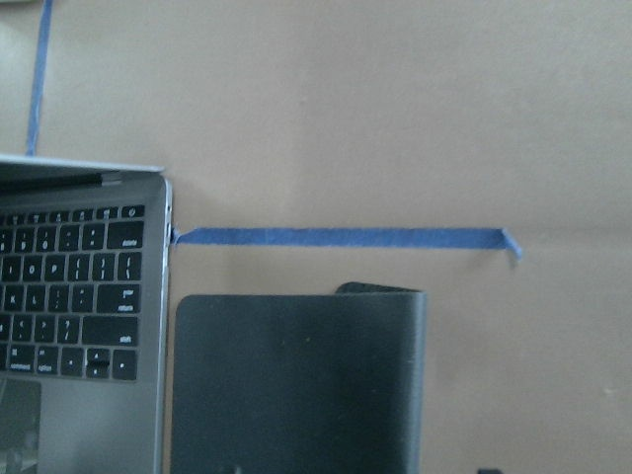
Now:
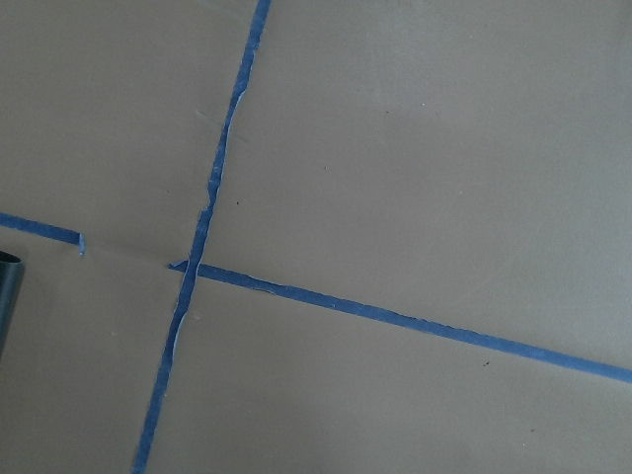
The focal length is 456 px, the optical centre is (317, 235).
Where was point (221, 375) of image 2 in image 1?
out of view
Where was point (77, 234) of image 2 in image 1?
[497, 231]
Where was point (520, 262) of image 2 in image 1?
out of view
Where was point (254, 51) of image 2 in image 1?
out of view
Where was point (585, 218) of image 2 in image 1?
out of view
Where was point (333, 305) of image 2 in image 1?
out of view
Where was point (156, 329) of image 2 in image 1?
out of view
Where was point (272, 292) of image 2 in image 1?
out of view
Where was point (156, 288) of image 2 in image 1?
out of view
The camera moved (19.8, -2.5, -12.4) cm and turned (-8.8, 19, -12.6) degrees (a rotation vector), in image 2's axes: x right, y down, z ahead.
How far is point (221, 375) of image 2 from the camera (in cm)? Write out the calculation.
Match in image 1: out of view, so can't triangulate
Depth by eye: about 35.4 cm
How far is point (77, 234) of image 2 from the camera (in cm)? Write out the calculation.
Match in image 1: (497, 231)
Lens distortion: small
With the camera's turn undone = (497, 231) rotated by (8.8, -19, 12.6) degrees = (343, 184)
Disparity in x = 343 - 77 = 266 px
Pixels from centre = 343 - 317 = 26 px
Depth = (focal length * move right - pixels from centre * move ahead) / disparity = (456 * 19.8 - 26 * (-12.4)) / 266 = (9028.8 - (-322.4)) / 266 = 9351.2 / 266 = 35.2 cm
